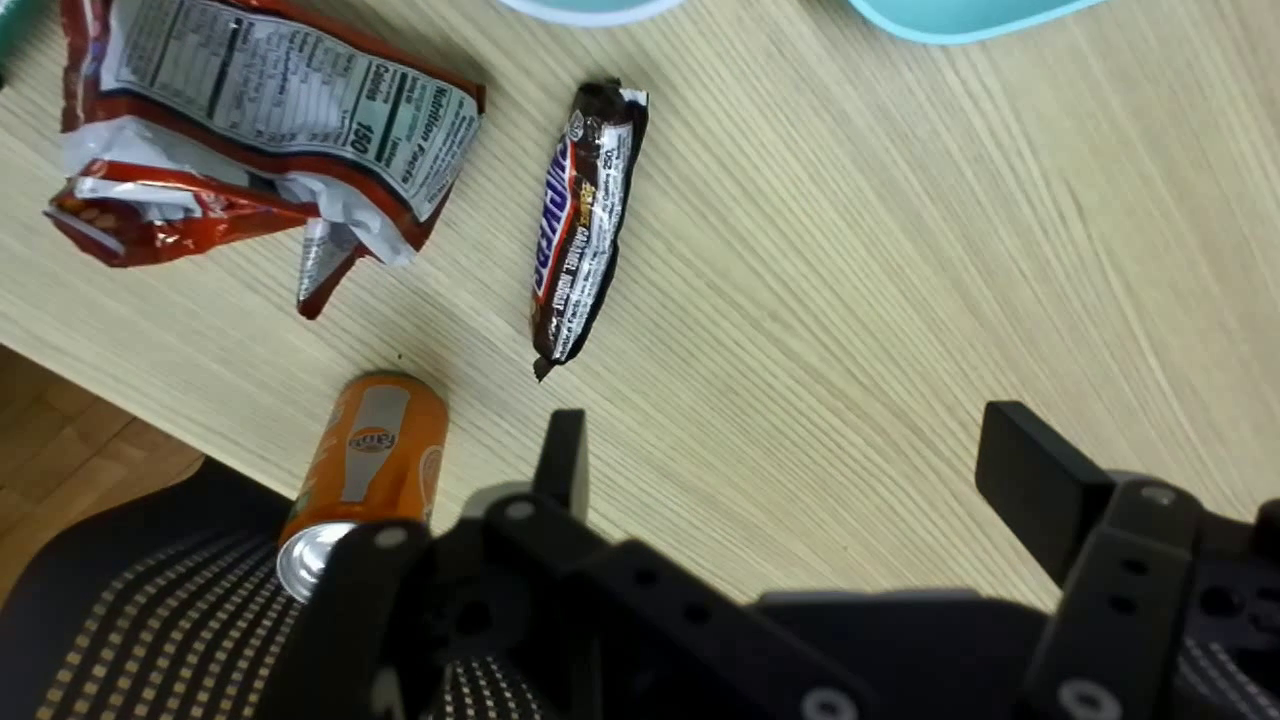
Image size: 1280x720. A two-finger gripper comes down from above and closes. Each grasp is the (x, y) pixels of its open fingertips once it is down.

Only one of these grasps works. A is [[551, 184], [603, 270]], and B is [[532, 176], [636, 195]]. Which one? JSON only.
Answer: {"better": "B", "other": "too_narrow"}

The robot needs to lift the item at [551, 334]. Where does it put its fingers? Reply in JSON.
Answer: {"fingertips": [[518, 218], [637, 239]]}

